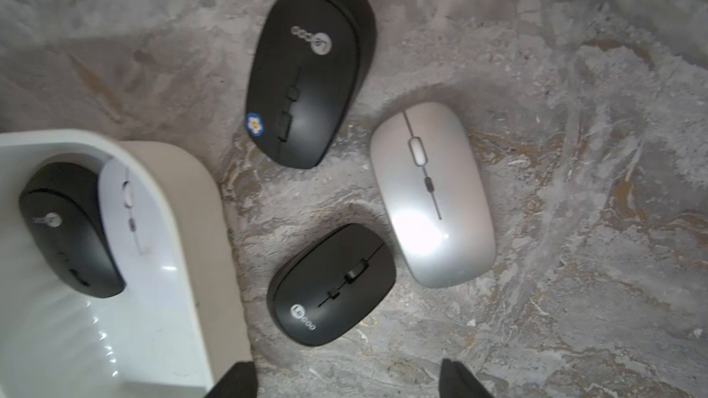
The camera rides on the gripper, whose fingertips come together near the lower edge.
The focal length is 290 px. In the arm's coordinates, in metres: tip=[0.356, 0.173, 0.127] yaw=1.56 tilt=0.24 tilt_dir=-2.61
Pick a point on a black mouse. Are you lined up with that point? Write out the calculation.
Black mouse: at (316, 46)
Spot straight below the gripper: (371, 253)
Gap right in the image ≈ -0.029 m
Gap up in the image ≈ 0.110 m
Image right, in the arm's axes = (cos(yaw), sin(yaw)) = (cos(1.56), sin(1.56)) = (0.011, 1.000)
Image up, in the arm's axes = (-sin(yaw), cos(yaw)) = (-1.000, 0.011)
Move = gap right × image right + gap up × image up = -0.029 × (0.011, 1.000) + 0.110 × (-1.000, 0.011) = (-0.110, -0.028) m
Goal = tip + move = (0.356, 0.173) + (-0.110, -0.028) = (0.246, 0.145) m
Length of the move = √((-0.110)² + (-0.028)²) = 0.114 m
Lined up (within 0.02 m)? 0.114 ≥ 0.02, so no
